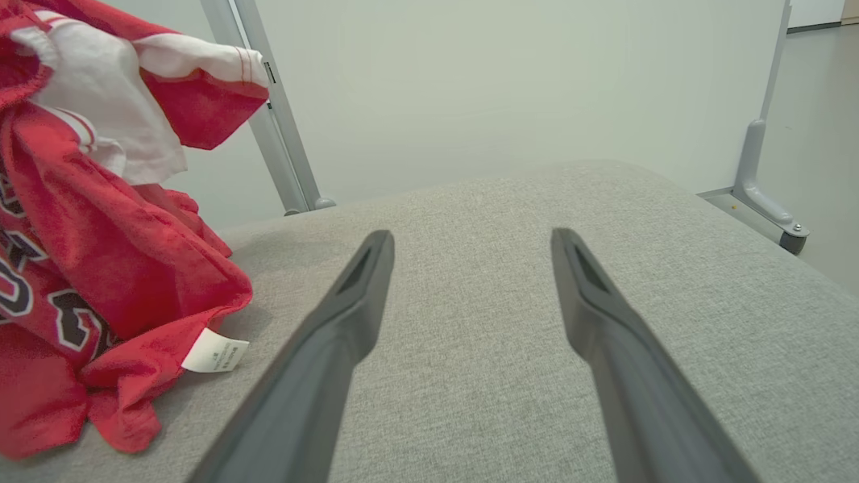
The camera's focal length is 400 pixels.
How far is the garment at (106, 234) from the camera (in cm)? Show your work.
True span ≈ 25.9 cm
Endpoints: (106, 5), (106, 442)
Span in the image = 442 - 5 = 437 px
Depth = focal length · true span / span in the image = 400 · 25.9 / 437 = 23.7 cm
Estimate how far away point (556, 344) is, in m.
0.25
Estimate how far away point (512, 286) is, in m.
0.30
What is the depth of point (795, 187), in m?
1.01
